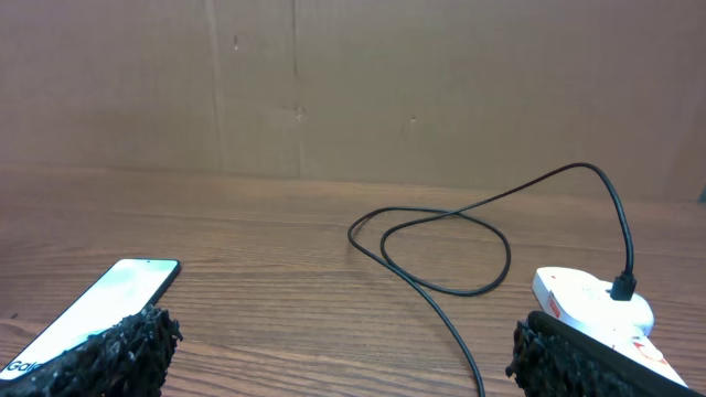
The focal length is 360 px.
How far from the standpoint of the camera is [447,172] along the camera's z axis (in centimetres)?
61.2

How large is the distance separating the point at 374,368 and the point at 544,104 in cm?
47.5

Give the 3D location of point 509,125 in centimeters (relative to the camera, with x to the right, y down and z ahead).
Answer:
(25.4, -11.5, 56.8)

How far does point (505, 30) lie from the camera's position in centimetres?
51.6

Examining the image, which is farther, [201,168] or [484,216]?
[201,168]

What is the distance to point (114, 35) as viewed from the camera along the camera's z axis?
1.948 feet

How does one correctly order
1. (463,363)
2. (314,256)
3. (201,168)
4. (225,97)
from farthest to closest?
(201,168) → (225,97) → (314,256) → (463,363)

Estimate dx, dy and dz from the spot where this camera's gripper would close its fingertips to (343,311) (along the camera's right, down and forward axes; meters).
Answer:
(-0.006, 0.077, 0.256)

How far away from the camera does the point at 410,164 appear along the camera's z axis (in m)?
0.615

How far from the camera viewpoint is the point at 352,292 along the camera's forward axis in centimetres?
37.6

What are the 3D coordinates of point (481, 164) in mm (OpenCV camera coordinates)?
(221, -54, 599)

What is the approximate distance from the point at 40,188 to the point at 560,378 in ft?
2.577

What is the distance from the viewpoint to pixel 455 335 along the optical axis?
1.007 feet

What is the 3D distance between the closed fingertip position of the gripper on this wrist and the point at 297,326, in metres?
0.257

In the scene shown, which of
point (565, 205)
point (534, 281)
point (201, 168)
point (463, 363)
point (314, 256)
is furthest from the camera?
point (201, 168)

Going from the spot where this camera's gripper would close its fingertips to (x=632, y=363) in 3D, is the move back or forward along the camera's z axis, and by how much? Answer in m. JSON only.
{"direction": "back", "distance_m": 0.029}

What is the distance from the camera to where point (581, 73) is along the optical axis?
1.723 feet

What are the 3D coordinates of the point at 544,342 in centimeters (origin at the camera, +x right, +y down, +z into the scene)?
(4.7, 3.5, 8.5)

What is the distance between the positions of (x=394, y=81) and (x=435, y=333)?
0.390 meters

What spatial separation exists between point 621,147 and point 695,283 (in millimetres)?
247

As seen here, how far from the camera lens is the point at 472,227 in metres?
0.499

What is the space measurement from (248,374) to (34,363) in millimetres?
174

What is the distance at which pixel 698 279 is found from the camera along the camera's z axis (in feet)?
1.310

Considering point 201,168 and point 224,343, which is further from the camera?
point 201,168

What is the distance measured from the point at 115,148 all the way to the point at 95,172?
5.8 cm

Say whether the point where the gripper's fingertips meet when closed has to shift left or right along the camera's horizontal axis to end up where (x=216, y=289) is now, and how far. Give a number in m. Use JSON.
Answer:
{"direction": "left", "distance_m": 0.141}

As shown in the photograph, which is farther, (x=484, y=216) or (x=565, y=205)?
(x=565, y=205)
